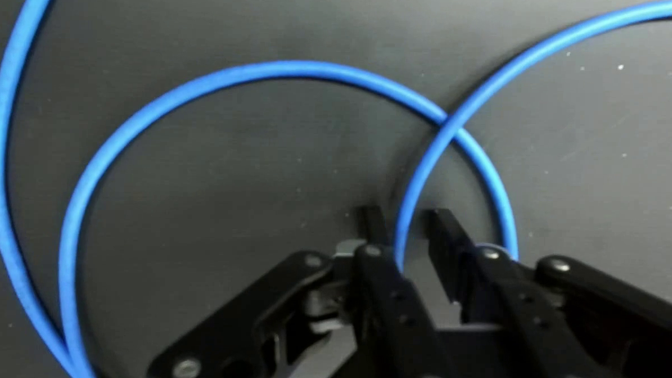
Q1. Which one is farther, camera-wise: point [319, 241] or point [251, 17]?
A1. point [319, 241]

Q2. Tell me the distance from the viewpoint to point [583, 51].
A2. 0.158 meters

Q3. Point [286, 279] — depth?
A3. 0.111 meters

